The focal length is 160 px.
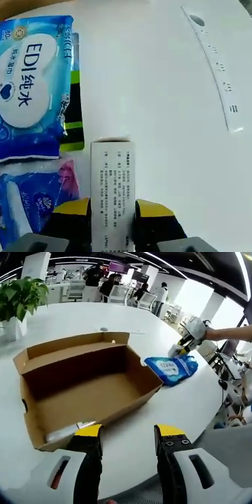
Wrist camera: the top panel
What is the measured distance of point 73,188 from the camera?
11.4cm

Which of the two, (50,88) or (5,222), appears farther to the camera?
(50,88)

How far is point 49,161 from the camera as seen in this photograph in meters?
0.11

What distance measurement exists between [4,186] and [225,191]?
0.29m

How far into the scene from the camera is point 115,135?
6.92 inches

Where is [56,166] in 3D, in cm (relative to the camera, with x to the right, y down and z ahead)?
(-5.5, 3.3, 11.3)

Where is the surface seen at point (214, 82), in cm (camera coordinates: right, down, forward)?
(15.8, -7.7, 24.0)

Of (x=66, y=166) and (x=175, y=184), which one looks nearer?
(x=66, y=166)

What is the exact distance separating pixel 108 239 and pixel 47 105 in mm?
120

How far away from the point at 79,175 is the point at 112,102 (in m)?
0.09

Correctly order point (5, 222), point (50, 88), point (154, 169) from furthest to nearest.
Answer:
point (154, 169)
point (50, 88)
point (5, 222)

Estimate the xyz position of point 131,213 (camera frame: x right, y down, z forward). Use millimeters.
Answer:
(4, 54, 86)

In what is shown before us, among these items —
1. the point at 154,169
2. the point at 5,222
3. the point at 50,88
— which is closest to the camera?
the point at 5,222

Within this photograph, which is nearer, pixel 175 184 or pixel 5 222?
pixel 5 222

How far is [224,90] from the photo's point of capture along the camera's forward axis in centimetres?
24.4

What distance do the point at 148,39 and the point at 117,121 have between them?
0.471 ft

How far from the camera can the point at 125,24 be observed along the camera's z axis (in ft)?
0.70

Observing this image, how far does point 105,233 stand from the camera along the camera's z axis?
3.14 inches

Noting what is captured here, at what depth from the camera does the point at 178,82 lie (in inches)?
8.43

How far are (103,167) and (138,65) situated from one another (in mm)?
157

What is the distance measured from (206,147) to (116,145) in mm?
168

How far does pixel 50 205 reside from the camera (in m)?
0.10

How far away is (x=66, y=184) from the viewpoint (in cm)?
11.1
